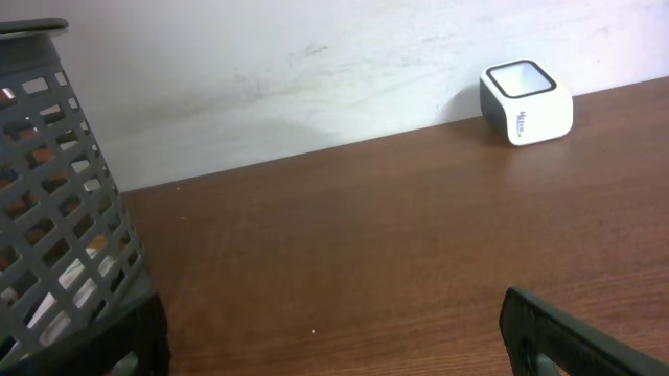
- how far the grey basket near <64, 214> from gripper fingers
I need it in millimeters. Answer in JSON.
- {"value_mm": 304}
